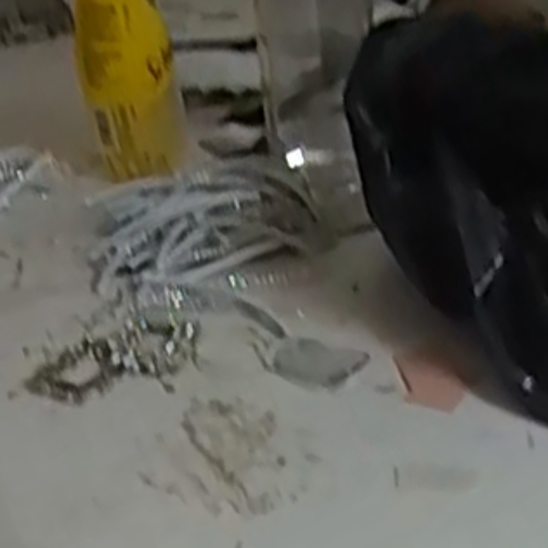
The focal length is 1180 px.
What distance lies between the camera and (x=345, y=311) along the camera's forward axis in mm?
694

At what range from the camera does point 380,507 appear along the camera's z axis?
53.4 centimetres

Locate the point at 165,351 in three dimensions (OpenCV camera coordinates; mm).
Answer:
(-59, 43, 655)

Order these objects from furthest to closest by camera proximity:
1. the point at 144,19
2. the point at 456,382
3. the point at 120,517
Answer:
the point at 144,19 → the point at 456,382 → the point at 120,517

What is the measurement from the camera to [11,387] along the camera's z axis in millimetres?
635

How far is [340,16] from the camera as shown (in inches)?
34.28

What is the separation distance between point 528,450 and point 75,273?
1.030 ft

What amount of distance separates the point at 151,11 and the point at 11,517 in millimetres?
404

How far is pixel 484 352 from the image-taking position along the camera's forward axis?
1.975 ft

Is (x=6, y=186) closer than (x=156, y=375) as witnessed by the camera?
No

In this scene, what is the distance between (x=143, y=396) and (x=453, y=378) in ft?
0.532

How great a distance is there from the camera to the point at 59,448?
1.929 feet

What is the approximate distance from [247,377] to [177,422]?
0.051 metres

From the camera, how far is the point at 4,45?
48.00 inches

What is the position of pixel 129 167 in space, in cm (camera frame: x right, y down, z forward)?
(-10.4, -7.6, 87.5)

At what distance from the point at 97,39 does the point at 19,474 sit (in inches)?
14.36

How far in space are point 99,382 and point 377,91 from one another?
0.705ft

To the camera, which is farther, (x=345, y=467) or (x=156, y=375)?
(x=156, y=375)

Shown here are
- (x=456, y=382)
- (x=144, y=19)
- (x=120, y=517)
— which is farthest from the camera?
(x=144, y=19)

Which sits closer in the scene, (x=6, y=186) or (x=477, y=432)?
(x=477, y=432)

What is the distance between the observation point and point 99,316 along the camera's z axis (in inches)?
27.29

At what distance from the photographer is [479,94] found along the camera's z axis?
2.093 ft

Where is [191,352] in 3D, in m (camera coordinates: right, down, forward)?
(-0.045, 0.044, 0.654)
